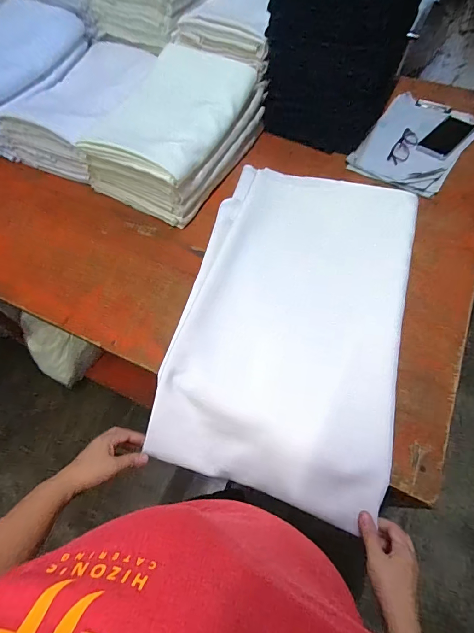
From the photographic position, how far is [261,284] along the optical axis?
2.194 feet

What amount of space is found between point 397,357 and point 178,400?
381 millimetres

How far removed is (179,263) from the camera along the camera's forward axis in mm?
744

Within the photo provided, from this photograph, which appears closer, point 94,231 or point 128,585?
point 128,585

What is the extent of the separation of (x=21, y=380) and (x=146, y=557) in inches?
60.83

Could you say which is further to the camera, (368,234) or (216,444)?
(368,234)

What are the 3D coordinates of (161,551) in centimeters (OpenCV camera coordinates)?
(-4.6, 14.2, 20.4)

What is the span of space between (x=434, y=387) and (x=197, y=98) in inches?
31.87

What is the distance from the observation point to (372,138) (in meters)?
0.889

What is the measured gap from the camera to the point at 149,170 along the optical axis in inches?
26.14

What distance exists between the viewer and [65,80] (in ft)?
3.078

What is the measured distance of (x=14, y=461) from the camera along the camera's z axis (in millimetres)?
1424

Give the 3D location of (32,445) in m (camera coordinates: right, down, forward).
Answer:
(-0.877, 0.554, 1.452)

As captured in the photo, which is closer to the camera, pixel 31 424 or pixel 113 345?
pixel 113 345

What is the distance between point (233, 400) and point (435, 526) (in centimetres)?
118.2

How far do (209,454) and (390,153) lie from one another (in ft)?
2.752

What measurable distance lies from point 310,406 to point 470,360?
1389mm

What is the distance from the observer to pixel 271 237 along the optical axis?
0.713 meters

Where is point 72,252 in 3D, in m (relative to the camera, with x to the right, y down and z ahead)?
(-0.370, -0.143, 0.759)

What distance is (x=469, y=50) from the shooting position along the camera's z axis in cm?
200.2

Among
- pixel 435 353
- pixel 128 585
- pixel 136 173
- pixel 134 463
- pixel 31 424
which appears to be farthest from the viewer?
pixel 31 424

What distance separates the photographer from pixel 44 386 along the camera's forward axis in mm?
1460

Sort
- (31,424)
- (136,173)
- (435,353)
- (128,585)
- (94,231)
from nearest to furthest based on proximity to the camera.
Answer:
(128,585)
(435,353)
(136,173)
(94,231)
(31,424)
